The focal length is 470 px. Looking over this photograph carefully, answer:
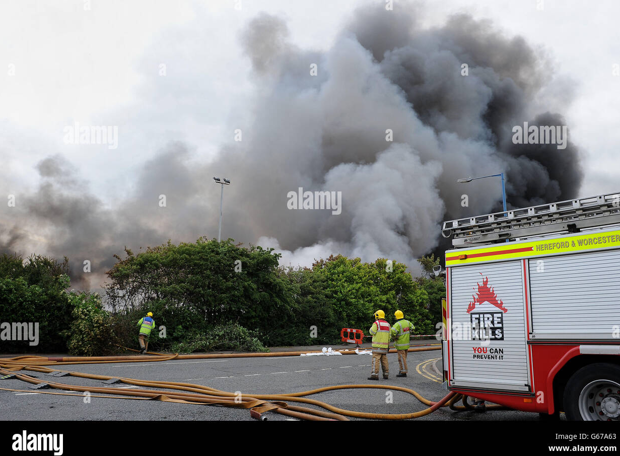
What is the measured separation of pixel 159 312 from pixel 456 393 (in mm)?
15697

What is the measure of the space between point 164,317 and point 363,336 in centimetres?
1303

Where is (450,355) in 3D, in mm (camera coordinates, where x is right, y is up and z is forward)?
(1965, -1790, 6526)

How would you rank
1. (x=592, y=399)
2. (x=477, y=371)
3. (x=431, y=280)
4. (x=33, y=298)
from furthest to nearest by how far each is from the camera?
(x=431, y=280) → (x=33, y=298) → (x=477, y=371) → (x=592, y=399)

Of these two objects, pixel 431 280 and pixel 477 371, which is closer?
pixel 477 371

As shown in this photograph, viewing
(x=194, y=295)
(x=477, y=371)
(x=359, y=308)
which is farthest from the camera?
(x=359, y=308)

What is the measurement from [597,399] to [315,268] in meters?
30.1

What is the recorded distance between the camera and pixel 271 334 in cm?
2351

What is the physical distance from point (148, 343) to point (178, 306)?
227cm

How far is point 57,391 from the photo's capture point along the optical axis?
877cm

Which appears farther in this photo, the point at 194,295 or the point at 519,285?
the point at 194,295

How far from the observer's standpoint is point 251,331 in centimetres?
2114

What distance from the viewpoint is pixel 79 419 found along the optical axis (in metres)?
6.27

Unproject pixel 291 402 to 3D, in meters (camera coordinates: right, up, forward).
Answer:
(-0.30, -2.85, 7.66)

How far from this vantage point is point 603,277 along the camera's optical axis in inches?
209

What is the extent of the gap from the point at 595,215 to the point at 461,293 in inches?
75.7

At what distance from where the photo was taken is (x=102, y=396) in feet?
26.8

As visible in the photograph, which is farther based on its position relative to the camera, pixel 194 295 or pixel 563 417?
pixel 194 295

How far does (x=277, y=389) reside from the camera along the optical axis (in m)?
9.14

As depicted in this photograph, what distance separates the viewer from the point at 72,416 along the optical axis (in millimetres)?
6525

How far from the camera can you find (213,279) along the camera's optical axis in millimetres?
21809

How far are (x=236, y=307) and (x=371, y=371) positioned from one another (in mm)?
10827

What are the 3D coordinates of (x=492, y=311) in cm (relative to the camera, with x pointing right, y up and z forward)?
(241, -110, 614)
